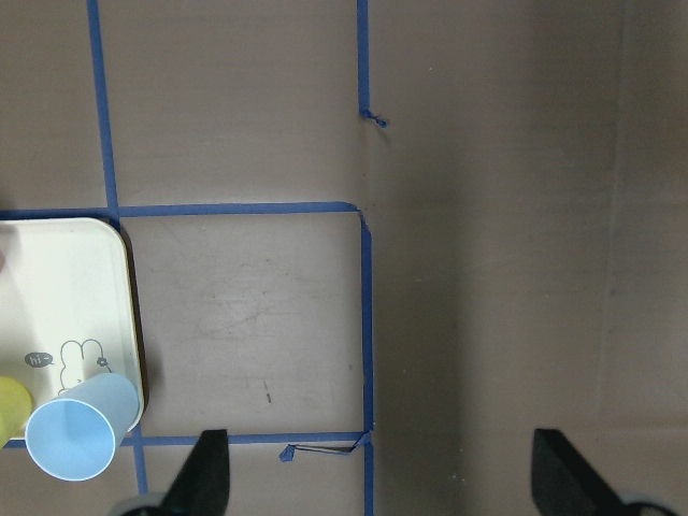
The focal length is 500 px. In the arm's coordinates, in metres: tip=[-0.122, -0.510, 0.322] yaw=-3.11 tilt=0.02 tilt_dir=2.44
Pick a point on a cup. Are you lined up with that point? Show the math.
Cup: pixel (75, 432)
Spot straight below the gripper: (355, 275)
Offset right in the picture ≈ -0.272 m
Offset up in the picture ≈ -0.140 m
Picture right, in the arm's axes = (cos(yaw), sin(yaw)) = (cos(-3.11), sin(-3.11)) = (-1.000, -0.032)
Picture up, in the arm's axes = (-sin(yaw), cos(yaw)) = (0.032, -1.000)
Move = offset right × picture right + offset up × picture up = -0.272 × (-1.000, -0.032) + (-0.140) × (0.032, -1.000) = (0.268, 0.149) m
New position = tip + move = (-0.122, -0.510) + (0.268, 0.149) = (0.146, -0.361) m
Length of the move = √(0.268² + 0.149²) = 0.307 m
Lined up (within 0.02 m)? 0.307 ≥ 0.02, so no
